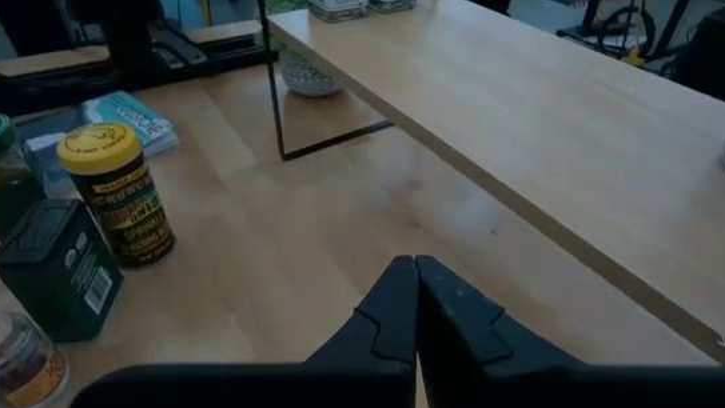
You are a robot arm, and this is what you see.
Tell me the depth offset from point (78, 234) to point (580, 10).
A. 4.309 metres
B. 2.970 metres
B
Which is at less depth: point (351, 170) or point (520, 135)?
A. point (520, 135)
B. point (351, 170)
A
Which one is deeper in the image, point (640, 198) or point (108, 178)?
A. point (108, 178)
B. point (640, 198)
A
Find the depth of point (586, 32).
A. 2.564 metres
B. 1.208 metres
A
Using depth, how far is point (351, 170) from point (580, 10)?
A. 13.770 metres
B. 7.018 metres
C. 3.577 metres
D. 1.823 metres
C
